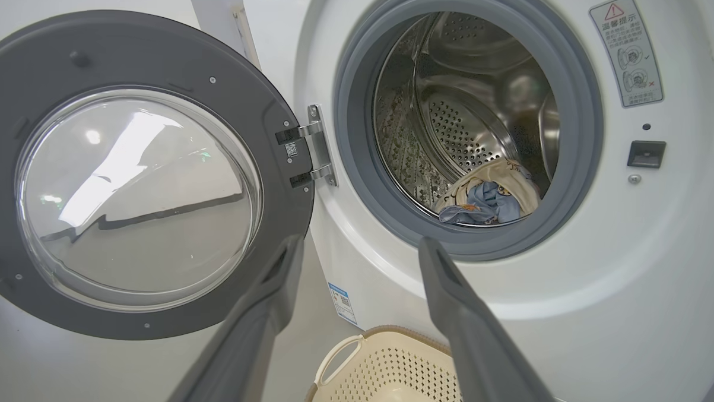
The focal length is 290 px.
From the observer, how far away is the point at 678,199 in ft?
0.707

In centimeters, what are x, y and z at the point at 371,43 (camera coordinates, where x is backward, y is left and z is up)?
(-33.7, -1.8, 18.6)

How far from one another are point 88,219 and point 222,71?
244mm

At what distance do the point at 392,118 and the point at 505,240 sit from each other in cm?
35.1

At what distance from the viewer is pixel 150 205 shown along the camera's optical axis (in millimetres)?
363

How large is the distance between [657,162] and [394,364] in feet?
1.531

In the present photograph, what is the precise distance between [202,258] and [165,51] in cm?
28.3

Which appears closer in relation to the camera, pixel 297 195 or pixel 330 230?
pixel 297 195

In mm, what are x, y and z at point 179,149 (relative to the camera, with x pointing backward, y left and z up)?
(-362, 226, 65)

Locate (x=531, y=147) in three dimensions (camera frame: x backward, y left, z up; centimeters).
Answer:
(-58.3, -35.4, 10.8)

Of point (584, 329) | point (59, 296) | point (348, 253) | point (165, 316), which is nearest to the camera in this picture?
point (584, 329)

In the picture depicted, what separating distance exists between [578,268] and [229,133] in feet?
1.441

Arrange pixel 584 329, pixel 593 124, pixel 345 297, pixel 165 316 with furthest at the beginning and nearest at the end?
1. pixel 345 297
2. pixel 165 316
3. pixel 584 329
4. pixel 593 124

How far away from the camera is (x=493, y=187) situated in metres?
0.489

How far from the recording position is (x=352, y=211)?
0.503m

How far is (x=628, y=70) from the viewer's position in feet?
0.675

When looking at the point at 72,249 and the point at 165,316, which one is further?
the point at 165,316

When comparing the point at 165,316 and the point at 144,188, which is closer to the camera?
the point at 144,188

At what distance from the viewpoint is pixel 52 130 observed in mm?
302

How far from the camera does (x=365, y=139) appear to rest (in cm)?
46.3

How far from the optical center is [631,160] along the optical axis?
0.748 feet

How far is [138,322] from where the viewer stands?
411 mm

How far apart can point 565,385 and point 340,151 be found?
1.378 ft
